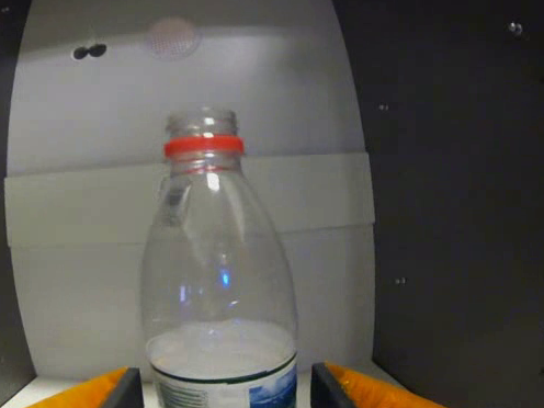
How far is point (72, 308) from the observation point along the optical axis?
0.863 feet

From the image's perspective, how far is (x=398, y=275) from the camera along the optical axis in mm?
267

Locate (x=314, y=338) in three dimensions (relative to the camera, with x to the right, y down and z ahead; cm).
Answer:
(4.2, 14.0, 30.1)

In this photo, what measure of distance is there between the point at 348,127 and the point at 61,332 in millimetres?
347

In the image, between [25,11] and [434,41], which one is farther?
[25,11]

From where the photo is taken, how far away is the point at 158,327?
0.365ft

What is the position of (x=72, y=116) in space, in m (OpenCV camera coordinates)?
(-0.181, -0.093, 0.276)

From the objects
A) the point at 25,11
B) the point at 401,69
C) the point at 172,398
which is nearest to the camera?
the point at 172,398

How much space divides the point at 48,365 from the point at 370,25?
47.6 centimetres

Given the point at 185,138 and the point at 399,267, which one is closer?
the point at 185,138

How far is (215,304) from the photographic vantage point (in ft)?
0.360

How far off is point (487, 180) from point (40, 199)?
0.334 meters

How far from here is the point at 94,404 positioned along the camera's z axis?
0.329 feet

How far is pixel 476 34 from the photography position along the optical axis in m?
0.147

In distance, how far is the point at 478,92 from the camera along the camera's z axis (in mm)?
160

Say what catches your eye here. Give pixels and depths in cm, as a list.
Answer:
- bottle (219,319): 10.8 cm

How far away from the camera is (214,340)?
107 mm

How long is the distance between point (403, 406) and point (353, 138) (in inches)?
10.44
